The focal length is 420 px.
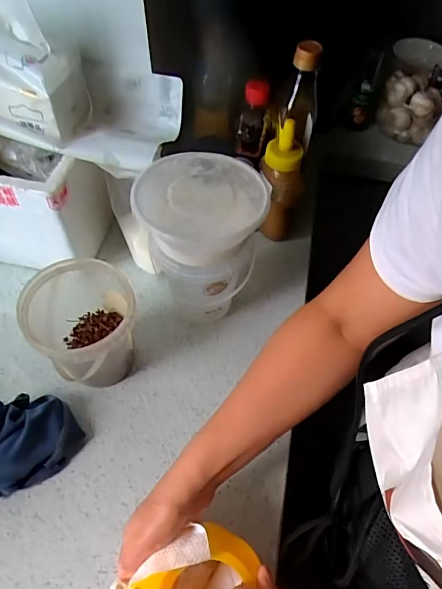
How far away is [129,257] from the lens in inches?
25.92

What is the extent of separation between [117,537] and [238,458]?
183 millimetres

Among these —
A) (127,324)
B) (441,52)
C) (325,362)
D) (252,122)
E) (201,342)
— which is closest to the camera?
(325,362)

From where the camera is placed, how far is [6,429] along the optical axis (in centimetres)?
45.6

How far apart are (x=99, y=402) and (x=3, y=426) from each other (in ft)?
0.358

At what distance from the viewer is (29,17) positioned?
0.448 m

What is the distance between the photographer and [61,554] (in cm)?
42.9

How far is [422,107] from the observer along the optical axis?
792 millimetres

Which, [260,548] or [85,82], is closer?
[260,548]

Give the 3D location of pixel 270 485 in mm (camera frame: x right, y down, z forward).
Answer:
(57, 223, 474)

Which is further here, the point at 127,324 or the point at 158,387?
the point at 158,387

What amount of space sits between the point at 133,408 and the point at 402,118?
722mm

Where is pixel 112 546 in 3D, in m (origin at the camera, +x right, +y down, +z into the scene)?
(-0.116, 0.270, 0.434)

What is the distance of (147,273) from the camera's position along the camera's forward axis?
25.08 inches

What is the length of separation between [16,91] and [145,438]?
1.365 feet

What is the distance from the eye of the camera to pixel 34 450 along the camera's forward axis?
456 mm

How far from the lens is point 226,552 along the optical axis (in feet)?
1.185

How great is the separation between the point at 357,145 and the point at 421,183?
0.670m

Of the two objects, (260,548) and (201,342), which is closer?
(260,548)

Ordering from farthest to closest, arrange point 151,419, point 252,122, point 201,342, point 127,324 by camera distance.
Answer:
point 252,122
point 201,342
point 151,419
point 127,324

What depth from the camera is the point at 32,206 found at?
20.84 inches

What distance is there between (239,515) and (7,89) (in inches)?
21.17

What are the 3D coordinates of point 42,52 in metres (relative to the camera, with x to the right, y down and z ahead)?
(-0.194, -0.262, 0.489)
